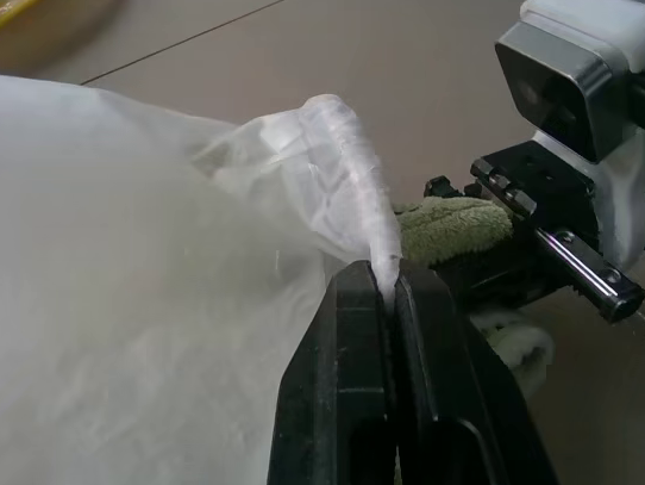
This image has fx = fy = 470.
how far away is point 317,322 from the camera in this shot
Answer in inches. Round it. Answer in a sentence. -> The camera sees point 317,322 at a depth of 3 inches.
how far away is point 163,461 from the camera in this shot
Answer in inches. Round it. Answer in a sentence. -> The camera sees point 163,461 at a depth of 3 inches.
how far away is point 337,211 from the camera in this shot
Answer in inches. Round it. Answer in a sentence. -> The camera sees point 337,211 at a depth of 5 inches.
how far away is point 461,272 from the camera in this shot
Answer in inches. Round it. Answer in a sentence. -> The camera sees point 461,272 at a depth of 6 inches.
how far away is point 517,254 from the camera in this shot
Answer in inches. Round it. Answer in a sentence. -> The camera sees point 517,254 at a depth of 6 inches.
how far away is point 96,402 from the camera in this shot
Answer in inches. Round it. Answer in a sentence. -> The camera sees point 96,402 at a depth of 3 inches.
